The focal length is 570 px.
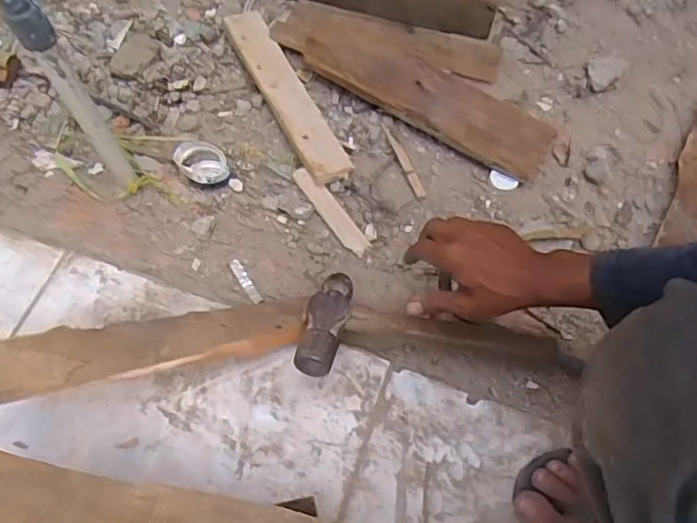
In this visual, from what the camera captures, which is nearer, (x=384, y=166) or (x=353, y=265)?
(x=353, y=265)

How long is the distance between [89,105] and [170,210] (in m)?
0.167

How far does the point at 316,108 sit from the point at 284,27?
14.8cm

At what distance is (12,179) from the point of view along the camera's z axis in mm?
747

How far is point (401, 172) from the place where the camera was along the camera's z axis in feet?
2.608

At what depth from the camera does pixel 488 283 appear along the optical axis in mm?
492

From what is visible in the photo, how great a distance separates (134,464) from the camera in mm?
564

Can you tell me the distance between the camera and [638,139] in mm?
810

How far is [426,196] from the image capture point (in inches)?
30.44

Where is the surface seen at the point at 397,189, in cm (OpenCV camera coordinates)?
(6.8, -9.9, 78.1)

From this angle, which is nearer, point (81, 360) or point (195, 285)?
point (81, 360)

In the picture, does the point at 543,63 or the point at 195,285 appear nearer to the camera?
the point at 195,285

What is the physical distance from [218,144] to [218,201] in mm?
115

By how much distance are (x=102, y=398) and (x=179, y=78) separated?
0.508 metres

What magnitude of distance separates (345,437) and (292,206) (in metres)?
0.314

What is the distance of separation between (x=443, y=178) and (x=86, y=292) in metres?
0.475

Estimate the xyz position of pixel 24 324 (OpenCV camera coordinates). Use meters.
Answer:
(-0.356, 0.069, 0.627)

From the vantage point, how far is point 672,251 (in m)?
0.438

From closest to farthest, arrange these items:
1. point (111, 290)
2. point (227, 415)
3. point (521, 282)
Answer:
point (521, 282)
point (227, 415)
point (111, 290)

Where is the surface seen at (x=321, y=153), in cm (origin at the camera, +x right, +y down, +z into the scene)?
(-3.7, -14.6, 77.7)

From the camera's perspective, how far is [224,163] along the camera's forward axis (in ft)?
2.615

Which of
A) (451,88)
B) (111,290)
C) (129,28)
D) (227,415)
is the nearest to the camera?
(227,415)

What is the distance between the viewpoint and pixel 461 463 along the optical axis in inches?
22.07
